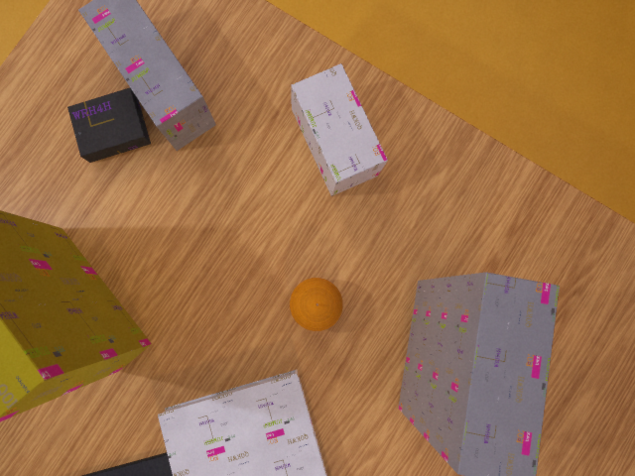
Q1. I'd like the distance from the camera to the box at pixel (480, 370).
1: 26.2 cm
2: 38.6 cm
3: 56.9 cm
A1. 2

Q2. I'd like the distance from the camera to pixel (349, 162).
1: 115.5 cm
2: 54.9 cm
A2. 2

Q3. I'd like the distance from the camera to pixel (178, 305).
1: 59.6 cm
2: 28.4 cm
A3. 1

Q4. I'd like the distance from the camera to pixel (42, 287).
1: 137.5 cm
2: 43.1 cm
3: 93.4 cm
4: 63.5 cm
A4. 2

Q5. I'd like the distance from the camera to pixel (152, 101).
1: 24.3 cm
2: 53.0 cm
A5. 2

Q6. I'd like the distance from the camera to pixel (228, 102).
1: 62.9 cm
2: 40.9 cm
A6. 1

